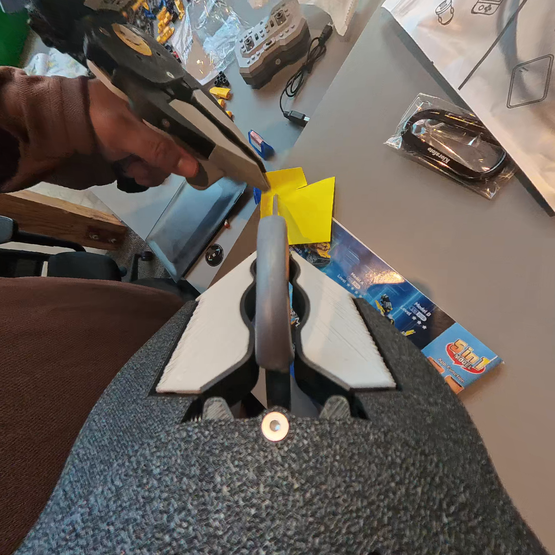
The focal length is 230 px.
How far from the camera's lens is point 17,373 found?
149mm

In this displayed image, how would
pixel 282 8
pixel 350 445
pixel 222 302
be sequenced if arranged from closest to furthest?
1. pixel 350 445
2. pixel 222 302
3. pixel 282 8

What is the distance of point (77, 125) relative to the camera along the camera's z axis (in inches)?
7.29

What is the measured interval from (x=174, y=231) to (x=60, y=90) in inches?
8.69

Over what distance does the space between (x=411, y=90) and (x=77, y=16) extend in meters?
0.244

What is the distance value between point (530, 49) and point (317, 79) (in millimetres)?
234

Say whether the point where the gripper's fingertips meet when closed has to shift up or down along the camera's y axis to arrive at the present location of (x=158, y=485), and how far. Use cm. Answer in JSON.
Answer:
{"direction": "down", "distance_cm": 5.2}

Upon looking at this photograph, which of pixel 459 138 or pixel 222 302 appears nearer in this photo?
pixel 222 302

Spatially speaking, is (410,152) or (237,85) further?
(237,85)

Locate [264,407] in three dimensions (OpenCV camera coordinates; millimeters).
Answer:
(-13, 132, 236)

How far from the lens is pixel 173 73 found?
18.7 centimetres

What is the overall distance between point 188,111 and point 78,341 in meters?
0.196

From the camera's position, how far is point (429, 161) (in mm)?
180

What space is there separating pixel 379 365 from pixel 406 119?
0.208 m

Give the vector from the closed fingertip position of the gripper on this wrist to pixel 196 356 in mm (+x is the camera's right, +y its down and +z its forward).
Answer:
(-24, 38, -81)

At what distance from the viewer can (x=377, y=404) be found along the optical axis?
2.37 inches

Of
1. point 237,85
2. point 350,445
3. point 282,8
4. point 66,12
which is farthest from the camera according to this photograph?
point 237,85

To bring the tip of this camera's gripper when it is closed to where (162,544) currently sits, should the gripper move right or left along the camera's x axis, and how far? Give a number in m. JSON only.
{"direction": "left", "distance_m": 0.018}

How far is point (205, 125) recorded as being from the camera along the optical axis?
0.191 metres

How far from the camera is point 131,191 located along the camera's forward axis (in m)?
0.249

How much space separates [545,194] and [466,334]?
0.103 m

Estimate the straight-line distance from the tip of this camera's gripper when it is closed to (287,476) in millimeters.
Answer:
120

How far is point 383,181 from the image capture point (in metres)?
0.196

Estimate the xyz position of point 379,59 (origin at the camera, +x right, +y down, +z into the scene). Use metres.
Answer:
(0.090, -0.192, 0.206)

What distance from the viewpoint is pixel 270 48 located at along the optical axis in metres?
0.312

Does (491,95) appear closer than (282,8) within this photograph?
Yes

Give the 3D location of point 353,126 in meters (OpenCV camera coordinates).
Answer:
(0.069, -0.137, 0.211)
